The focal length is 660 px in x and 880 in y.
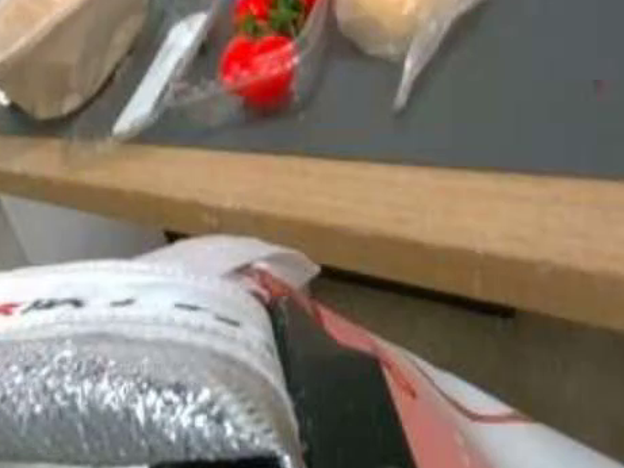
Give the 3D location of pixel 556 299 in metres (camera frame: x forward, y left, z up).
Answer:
(0.246, -0.085, -0.018)

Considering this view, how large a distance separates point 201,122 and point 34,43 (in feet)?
0.437

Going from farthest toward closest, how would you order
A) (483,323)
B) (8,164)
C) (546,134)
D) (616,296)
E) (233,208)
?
1. (483,323)
2. (8,164)
3. (233,208)
4. (546,134)
5. (616,296)

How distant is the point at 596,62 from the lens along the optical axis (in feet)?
1.003

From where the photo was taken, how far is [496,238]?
25.7cm

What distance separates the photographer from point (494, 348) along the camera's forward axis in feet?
3.959

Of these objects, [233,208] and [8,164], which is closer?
[233,208]

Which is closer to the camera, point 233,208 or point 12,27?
point 233,208

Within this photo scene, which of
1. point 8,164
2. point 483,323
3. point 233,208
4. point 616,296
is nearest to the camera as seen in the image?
point 616,296

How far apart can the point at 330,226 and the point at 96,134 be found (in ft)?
0.787

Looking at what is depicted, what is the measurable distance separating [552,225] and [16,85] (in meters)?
0.382

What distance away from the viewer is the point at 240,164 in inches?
14.35

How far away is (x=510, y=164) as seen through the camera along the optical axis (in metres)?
0.281

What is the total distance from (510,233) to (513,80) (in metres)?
0.084

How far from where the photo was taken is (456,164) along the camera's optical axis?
295mm

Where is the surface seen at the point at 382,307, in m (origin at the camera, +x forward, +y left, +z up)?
(1.363, -0.136, -0.115)

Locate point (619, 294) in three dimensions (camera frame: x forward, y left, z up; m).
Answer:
(0.230, -0.098, -0.016)

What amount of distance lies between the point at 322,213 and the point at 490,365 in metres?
0.945

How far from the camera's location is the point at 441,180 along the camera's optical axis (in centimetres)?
29.1

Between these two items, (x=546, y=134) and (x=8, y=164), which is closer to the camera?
(x=546, y=134)

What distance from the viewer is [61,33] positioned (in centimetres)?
45.4

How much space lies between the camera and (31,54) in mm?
442

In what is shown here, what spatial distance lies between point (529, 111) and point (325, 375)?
0.689ft
